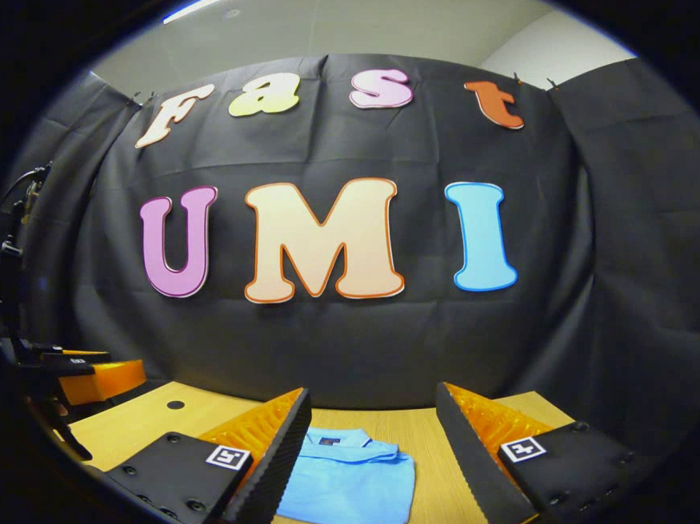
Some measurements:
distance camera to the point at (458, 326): 52.4 cm
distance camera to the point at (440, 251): 54.8 cm
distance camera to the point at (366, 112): 62.1 cm
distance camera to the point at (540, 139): 61.9 cm
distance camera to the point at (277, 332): 54.0 cm
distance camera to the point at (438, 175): 58.9 cm
